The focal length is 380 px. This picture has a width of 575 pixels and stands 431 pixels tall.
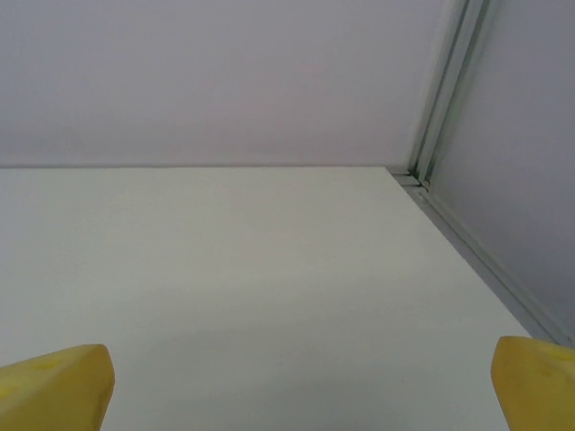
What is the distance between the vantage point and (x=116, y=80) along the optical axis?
1.247ft

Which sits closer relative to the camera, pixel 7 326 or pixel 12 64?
pixel 7 326

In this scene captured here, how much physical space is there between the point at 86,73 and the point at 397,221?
342 millimetres

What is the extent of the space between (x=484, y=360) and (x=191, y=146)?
1.142ft

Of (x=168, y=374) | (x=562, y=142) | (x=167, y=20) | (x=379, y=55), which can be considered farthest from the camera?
(x=379, y=55)

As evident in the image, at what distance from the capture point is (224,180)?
40.7cm

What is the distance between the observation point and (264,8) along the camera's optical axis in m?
0.36

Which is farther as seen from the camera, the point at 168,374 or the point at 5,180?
the point at 5,180

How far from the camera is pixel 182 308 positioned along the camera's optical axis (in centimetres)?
26.2

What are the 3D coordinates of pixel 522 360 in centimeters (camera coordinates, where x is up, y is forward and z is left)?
(-3.2, 8.2, -5.2)

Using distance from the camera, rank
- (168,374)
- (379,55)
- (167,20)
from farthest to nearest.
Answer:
(379,55) → (167,20) → (168,374)

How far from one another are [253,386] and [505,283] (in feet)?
0.77

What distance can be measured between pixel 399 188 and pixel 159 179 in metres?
0.27

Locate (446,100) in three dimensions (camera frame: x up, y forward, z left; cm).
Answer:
(13.3, 43.4, -18.4)

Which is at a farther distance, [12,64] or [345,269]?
[12,64]

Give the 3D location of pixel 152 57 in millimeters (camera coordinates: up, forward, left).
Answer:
(155, 372, 133)

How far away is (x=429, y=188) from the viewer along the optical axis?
466 millimetres

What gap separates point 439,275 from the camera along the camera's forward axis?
1.049ft

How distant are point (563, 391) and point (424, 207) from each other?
14.20 inches

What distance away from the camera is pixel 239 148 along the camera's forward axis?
1.441 feet

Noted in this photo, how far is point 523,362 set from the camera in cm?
8.2

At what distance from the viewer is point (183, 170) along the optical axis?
41.4 centimetres

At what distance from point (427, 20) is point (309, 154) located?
0.19 meters
